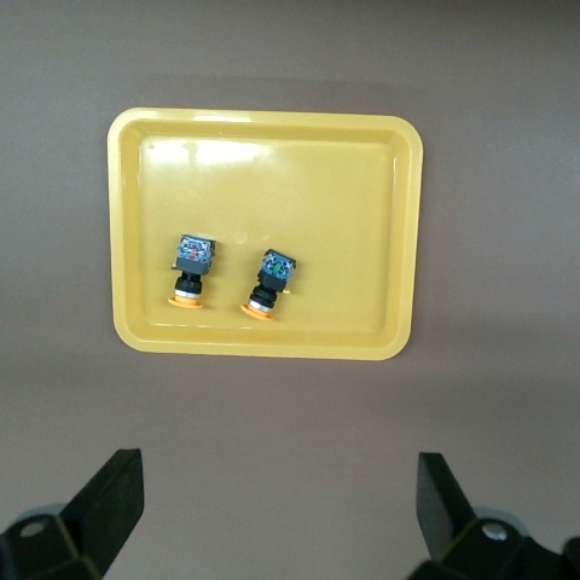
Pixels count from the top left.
Input: The gripper should point straight at the yellow tray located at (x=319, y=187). How far must it move in each in-plane direction?
[A] 1.8 cm to the right and 13.3 cm down
[B] 1.8 cm to the right and 13.3 cm up
Output: [B]
Input: In gripper-forward terms, how far away is the yellow tray from the tips?
[A] 22.8 cm
[B] 38.0 cm
Output: [B]
